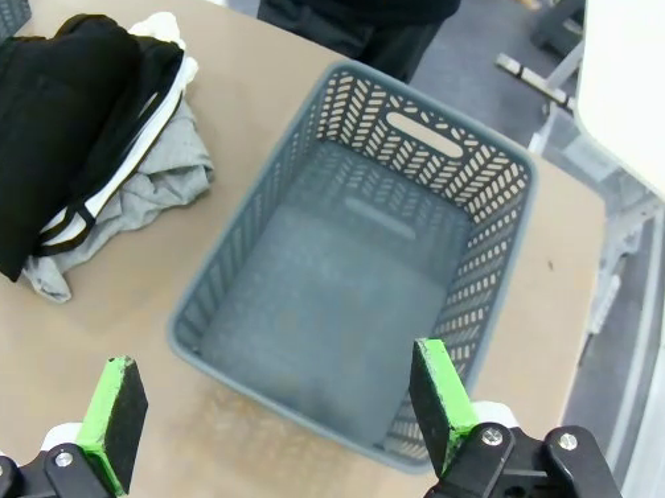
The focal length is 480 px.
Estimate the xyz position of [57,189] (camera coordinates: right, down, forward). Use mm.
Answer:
(-241, -52, 372)

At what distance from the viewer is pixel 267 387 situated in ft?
1.417

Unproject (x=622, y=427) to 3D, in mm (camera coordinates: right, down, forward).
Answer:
(1052, 641, 1428)

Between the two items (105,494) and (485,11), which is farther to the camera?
(485,11)

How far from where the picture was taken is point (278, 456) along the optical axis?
418 mm

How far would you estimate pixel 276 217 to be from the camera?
492mm

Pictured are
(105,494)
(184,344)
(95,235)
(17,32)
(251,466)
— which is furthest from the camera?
(17,32)

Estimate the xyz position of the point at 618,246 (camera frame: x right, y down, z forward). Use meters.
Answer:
(1.083, -0.004, 1.598)

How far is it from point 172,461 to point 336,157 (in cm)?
35.9

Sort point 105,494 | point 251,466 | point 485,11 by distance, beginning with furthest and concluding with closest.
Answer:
point 485,11
point 251,466
point 105,494

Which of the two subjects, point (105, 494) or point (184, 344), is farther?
point (184, 344)

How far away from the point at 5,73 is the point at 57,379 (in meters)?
0.310

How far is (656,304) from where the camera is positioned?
5.291ft

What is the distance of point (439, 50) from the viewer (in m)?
1.829

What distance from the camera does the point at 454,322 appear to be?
43.5cm

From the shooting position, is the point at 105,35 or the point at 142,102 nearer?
the point at 105,35

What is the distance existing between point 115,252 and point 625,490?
170.6cm

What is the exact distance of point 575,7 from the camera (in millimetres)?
1731

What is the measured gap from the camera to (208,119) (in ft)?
1.702

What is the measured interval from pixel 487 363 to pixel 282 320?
223mm

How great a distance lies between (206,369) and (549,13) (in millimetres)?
2232

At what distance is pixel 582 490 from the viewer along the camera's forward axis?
77mm

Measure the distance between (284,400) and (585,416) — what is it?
143.5 centimetres
